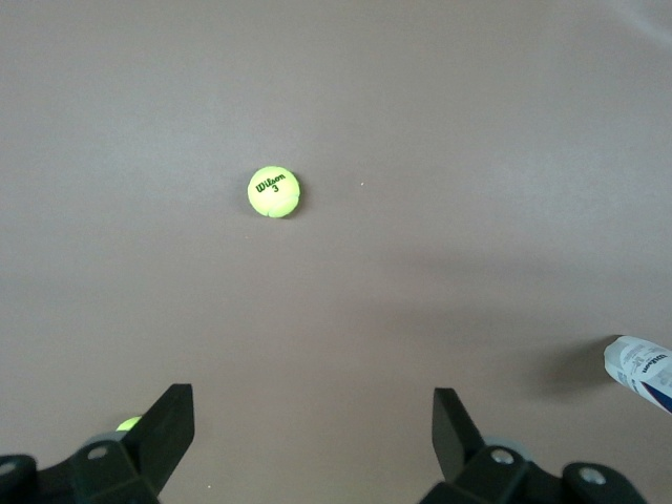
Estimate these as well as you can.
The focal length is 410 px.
**depth from camera for the ball
(in mm) Leave out the unit.**
525

**I need the width of the ball. (in mm) Leave out the unit.**
70

